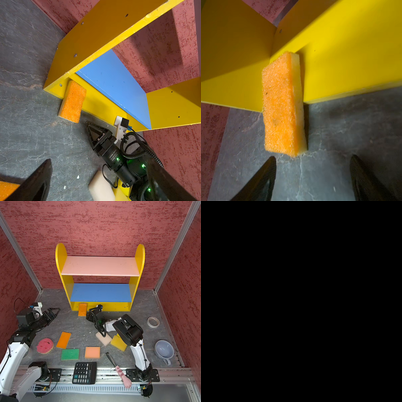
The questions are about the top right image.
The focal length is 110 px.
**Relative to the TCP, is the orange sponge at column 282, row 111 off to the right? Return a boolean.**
false

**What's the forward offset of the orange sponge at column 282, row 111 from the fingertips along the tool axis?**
~5.6 cm

